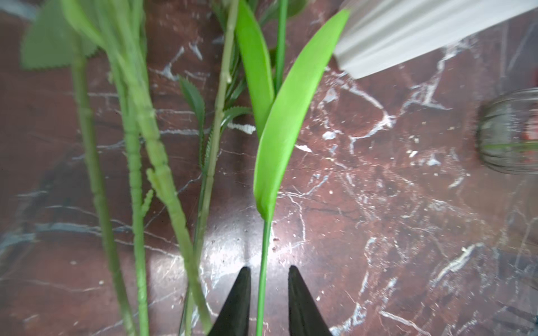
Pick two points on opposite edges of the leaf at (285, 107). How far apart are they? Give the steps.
Physical size ≈ 1.8 cm
Edges: (273, 103), (305, 115)
Size in pixels = √((305 - 273)² + (115 - 103)²) = 34 px
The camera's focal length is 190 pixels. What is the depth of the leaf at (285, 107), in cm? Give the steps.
Depth = focal length · physical size / size in pixels = 190 · 1.8 / 34 = 10.1 cm
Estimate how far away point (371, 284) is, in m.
0.202
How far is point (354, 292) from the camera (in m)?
0.193
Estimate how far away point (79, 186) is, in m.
0.105
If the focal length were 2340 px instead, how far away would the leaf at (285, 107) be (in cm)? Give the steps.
Depth = focal length · physical size / size in pixels = 2340 · 1.8 / 34 = 123.9 cm
